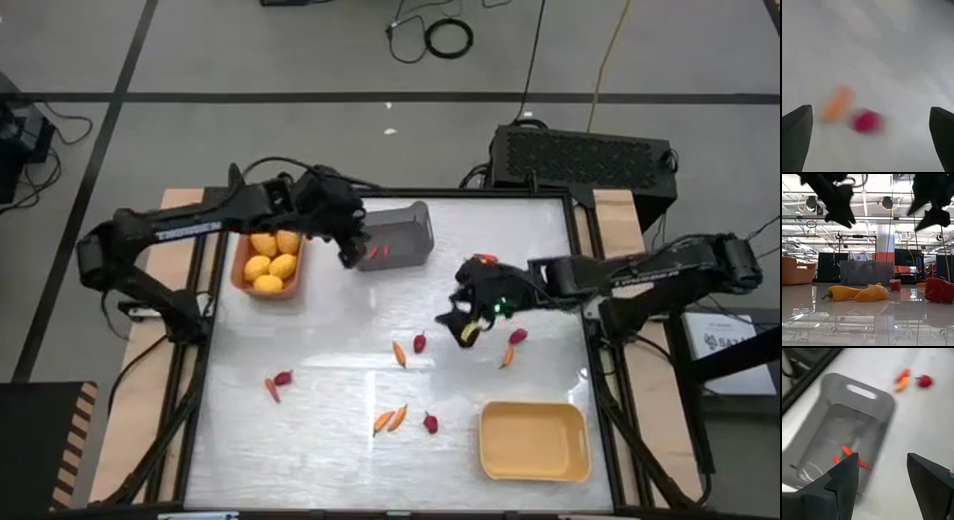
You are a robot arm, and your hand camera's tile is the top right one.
5 cm wide hole, the orange pepper at pixel (837, 103) pass or not
yes
Give me a length estimate for the orange pepper at pixel (837, 103). Roughly is fine.
Lengthwise, the orange pepper at pixel (837, 103) comes in at around 6 cm.
In terms of depth, which comes first from the camera: the orange pepper at pixel (837, 103) or the red berry at pixel (866, 121)?
Between the orange pepper at pixel (837, 103) and the red berry at pixel (866, 121), the one more in the foreground is the red berry.
